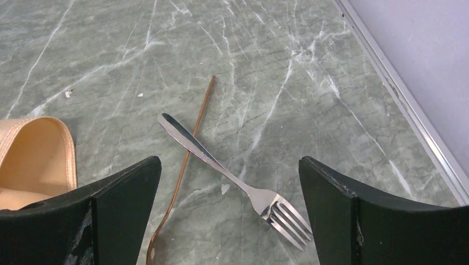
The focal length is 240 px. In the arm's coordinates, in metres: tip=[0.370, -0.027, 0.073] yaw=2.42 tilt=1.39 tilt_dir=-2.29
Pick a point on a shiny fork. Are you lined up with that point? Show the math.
Shiny fork: at (232, 176)
Where the gripper would land if lowered straight down: (232, 191)
Gap right in the picture ≈ 0.001 m
Gap up in the picture ≈ 0.010 m
Picture right, in the arm's axes = (cos(yaw), sin(yaw)) = (cos(2.42), sin(2.42)) = (-0.751, 0.661)
Picture up, in the arm's axes = (-sin(yaw), cos(yaw)) = (-0.661, -0.751)
Move = gap right · picture right + gap up · picture up = 0.001 · (-0.751, 0.661) + 0.010 · (-0.661, -0.751) = (-0.007, -0.007) m
Goal = tip + move = (0.370, -0.027) + (-0.007, -0.007) = (0.363, -0.034) m
Distance to move = √((-0.007)² + (-0.007)²) = 0.010 m
Lined up (within 0.02 m)? 0.010 < 0.02, so yes
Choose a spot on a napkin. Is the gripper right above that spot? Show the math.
Napkin: at (38, 149)
Where the gripper would land if lowered straight down: (232, 191)
Gap right in the picture ≈ -0.167 m
Gap up in the picture ≈ 0.029 m
Picture right, in the arm's axes = (cos(yaw), sin(yaw)) = (cos(2.42), sin(2.42)) = (-0.751, 0.661)
Picture up, in the arm's axes = (-sin(yaw), cos(yaw)) = (-0.661, -0.751)
Move = gap right · picture right + gap up · picture up = -0.167 · (-0.751, 0.661) + 0.029 · (-0.661, -0.751) = (0.106, -0.132) m
Goal = tip + move = (0.370, -0.027) + (0.106, -0.132) = (0.476, -0.159) m
Distance to move = √(0.106² + (-0.132)²) = 0.169 m
Lined up (within 0.02 m)? 0.169 ≥ 0.02, so no
